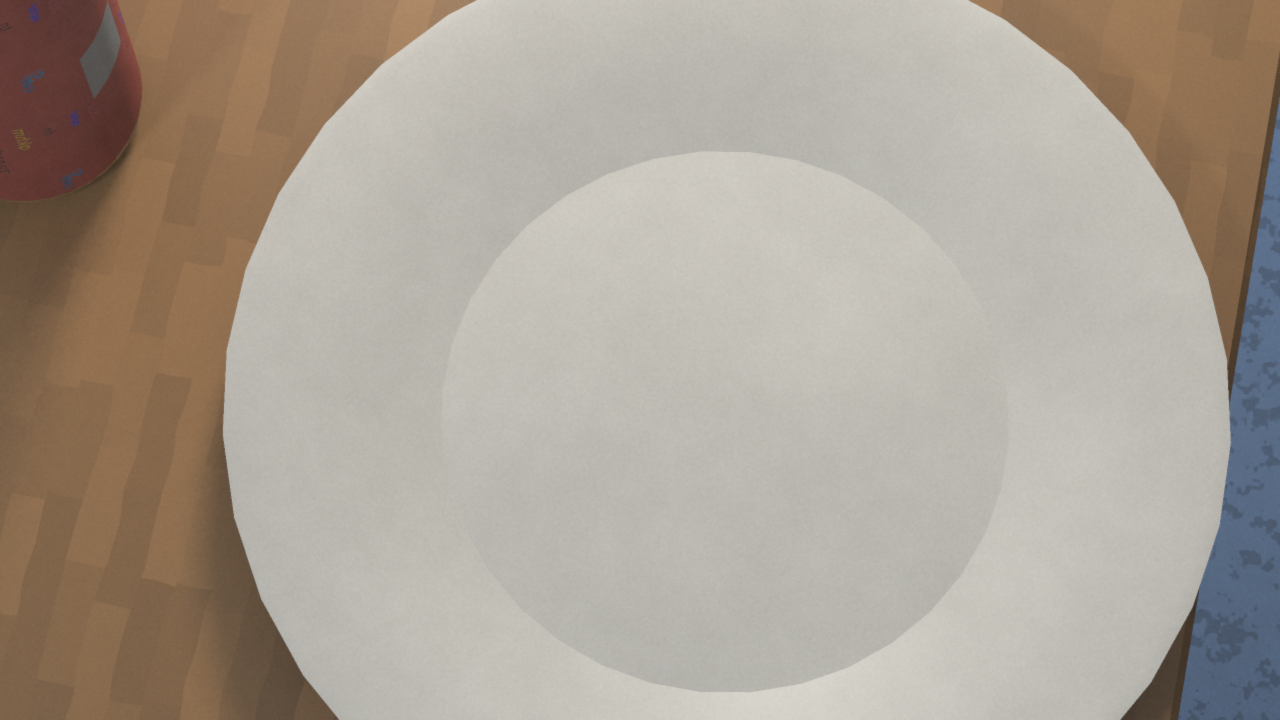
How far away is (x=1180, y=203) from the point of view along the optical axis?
817 millimetres

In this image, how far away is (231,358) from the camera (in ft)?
2.575

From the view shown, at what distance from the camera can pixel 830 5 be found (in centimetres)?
81.6

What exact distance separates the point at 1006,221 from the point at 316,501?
6.75 inches

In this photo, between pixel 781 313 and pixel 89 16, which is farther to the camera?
pixel 781 313

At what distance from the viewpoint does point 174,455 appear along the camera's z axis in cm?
79.6

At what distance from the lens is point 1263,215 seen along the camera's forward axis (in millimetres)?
1744

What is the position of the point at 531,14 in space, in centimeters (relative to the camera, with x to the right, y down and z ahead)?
(-2.5, -8.1, 81.4)

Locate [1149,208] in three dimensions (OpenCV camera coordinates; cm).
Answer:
(11.7, -3.5, 79.9)

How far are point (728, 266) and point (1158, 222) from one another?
0.325ft

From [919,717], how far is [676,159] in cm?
14.5

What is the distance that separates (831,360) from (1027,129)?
0.232 ft

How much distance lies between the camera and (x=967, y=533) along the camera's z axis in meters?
0.788

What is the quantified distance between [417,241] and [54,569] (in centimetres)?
11.1

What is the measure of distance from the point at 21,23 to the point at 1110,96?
0.854 feet

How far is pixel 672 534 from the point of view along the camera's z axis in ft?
2.582

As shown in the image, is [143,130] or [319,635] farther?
[143,130]

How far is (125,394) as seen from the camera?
801 mm

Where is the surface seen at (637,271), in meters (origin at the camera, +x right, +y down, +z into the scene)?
(-0.001, -0.020, 0.807)

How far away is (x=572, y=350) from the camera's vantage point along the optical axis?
2.627ft
